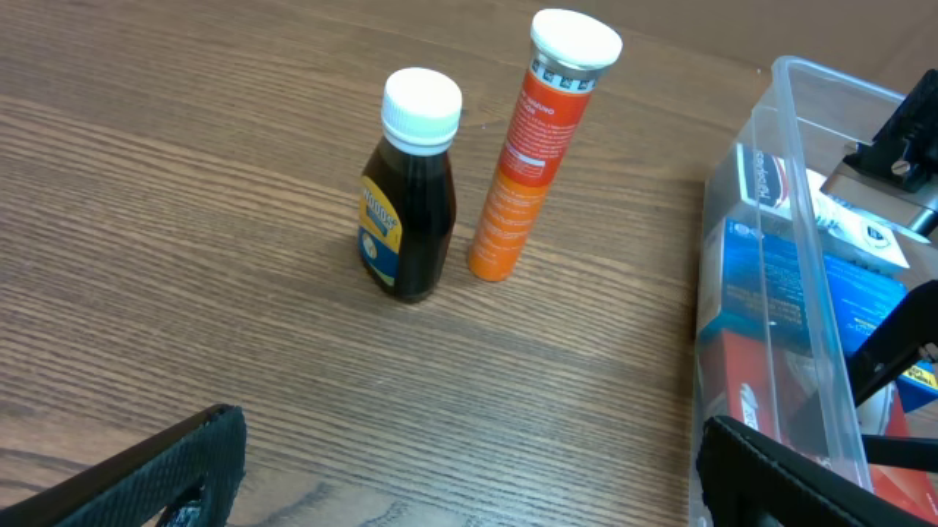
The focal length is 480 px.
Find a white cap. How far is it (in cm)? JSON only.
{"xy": [421, 107], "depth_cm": 17.2}
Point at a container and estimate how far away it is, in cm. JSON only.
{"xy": [578, 44], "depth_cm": 16.9}
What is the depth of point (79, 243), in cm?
23.4
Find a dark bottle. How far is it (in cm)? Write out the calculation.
Location: (408, 196)
Edges: (362, 181), (451, 186)
Apparent size = √((451 − 362)² + (186 − 181)²) = 89 px
Real size ≈ 4.0 cm
Distance from the camera = focal length × real size ÷ apparent size = 480 × 4.0 ÷ 89 = 21.6 cm
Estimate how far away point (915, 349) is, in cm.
17.0
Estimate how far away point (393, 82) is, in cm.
17.7
